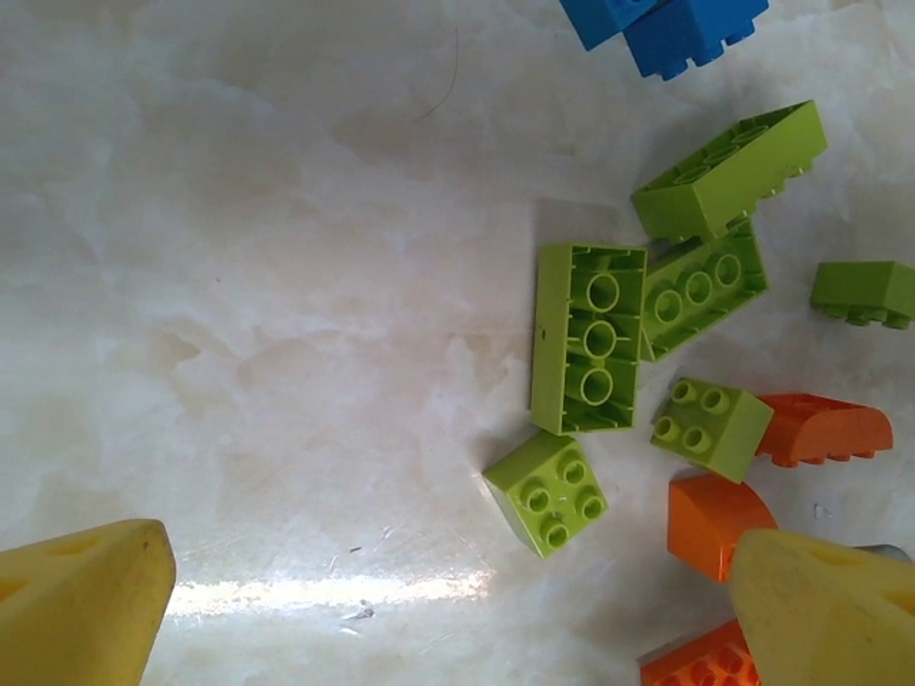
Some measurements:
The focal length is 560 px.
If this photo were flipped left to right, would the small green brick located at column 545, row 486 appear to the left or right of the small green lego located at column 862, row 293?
Right
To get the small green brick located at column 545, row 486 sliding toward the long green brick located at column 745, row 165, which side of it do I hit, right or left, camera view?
Left
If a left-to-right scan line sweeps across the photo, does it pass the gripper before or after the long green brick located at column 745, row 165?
Before
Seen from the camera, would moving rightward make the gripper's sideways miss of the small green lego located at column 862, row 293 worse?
No
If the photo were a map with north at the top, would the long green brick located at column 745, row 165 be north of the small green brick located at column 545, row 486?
Yes
